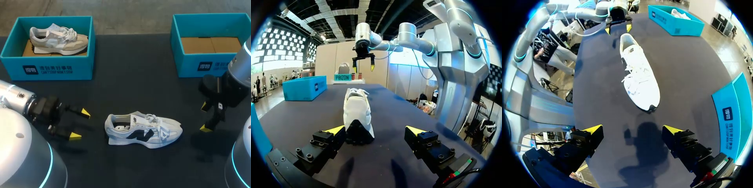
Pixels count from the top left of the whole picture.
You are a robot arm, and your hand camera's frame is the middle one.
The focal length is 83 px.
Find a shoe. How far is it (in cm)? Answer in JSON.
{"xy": [357, 114], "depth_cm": 17.0}
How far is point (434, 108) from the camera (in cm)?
177.8
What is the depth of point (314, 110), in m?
0.321
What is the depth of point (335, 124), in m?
0.255
